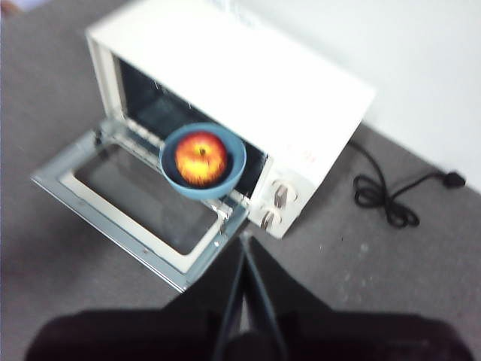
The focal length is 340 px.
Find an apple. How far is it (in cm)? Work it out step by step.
Pixel: (201, 153)
Edges: (175, 158), (226, 158)
Span in the image = 226 - 175 = 51 px
Physical span ~ 6.9 cm
Depth = focal length * physical span / span in the image = 340 * 6.9 / 51 = 46.0 cm
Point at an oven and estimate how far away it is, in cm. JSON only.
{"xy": [177, 64], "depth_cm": 45.1}
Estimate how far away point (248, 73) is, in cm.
46.7
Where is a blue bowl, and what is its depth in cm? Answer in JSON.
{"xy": [234, 146], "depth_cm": 48.8}
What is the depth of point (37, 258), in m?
0.486
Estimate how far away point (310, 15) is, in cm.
64.6
